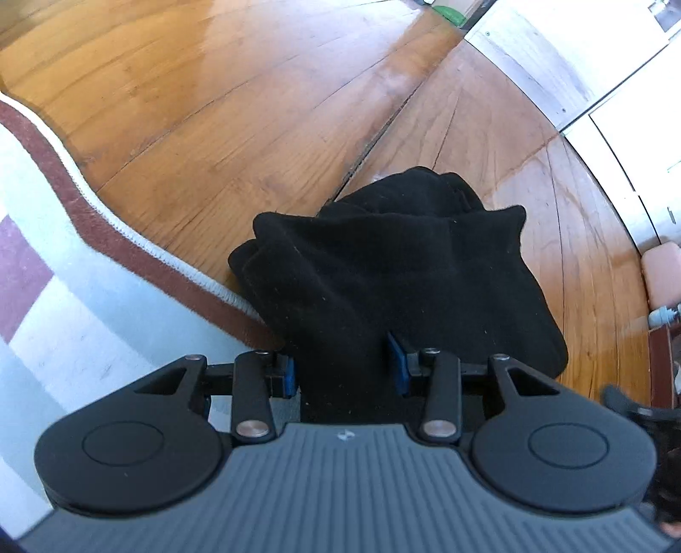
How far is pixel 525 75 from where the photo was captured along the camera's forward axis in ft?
2.449

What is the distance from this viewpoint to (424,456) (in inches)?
2.26

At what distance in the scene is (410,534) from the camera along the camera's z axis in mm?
40

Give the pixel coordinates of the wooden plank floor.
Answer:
(221, 106)

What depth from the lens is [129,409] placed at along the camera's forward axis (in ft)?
0.203

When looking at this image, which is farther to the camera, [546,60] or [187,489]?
[546,60]

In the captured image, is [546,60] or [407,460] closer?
[407,460]

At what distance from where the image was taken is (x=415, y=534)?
0.040m

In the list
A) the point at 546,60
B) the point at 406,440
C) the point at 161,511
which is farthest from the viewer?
the point at 546,60

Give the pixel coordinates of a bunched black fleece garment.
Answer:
[396, 272]

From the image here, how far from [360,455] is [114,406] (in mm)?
62

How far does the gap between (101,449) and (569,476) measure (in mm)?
98

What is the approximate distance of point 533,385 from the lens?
7.9cm

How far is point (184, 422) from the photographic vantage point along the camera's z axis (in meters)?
0.062

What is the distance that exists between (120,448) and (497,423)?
0.084 m

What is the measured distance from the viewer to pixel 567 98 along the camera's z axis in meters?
0.727

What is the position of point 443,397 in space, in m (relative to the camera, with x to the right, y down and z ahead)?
(0.026, 0.031, 0.077)

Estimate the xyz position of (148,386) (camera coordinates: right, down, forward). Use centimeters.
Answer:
(-5.7, 3.1, 7.6)
